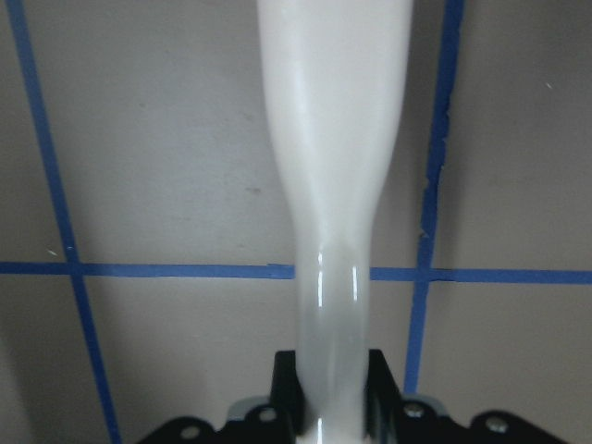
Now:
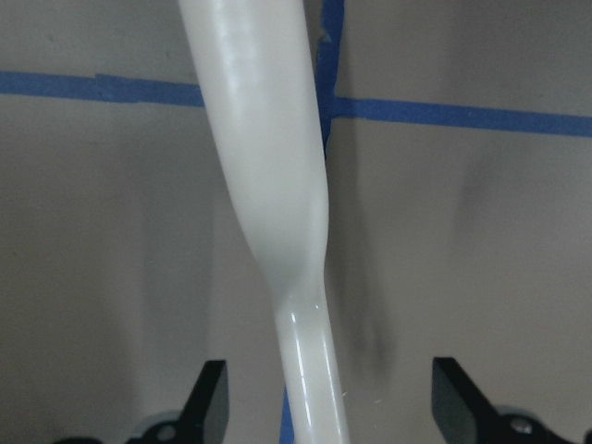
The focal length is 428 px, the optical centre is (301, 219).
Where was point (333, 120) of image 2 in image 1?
[430, 283]
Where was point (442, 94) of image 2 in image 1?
[514, 263]
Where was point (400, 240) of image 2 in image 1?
[487, 360]
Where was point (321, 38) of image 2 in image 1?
[421, 235]
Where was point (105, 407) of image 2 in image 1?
out of view
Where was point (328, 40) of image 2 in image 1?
[426, 235]
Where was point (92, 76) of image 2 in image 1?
[266, 265]
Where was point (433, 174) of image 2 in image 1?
[510, 315]
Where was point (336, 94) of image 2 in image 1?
[432, 267]
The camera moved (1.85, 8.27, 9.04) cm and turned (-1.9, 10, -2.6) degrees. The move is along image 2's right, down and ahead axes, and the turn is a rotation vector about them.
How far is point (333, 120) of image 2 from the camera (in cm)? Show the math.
In image 1: (430, 283)
Lens distortion: small
Corrected for the turn = (430, 283) rotated by (1.9, -10, 2.6) degrees = (349, 270)
Parallax in y = 270 - 120 = 150 px
Pixels from centre = 270 - 219 = 51 px
Depth = (focal length * move down - pixels from centre * move ahead) / parallax = (428 * 8.27 - 51 * 9.04) / 150 = (3539.56 - 461.04) / 150 = 3078.52 / 150 = 20.5 cm
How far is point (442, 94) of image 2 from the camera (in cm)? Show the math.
In image 1: (514, 263)
Lens distortion: small
Corrected for the turn = (514, 263) rotated by (1.9, -10, 2.6) degrees = (425, 254)
Parallax in y = 254 - 94 = 160 px
Pixels from centre = 254 - 219 = 35 px
Depth = (focal length * move down - pixels from centre * move ahead) / parallax = (428 * 8.27 - 35 * 9.04) / 160 = (3539.56 - 316.4) / 160 = 3223.16 / 160 = 20.1 cm
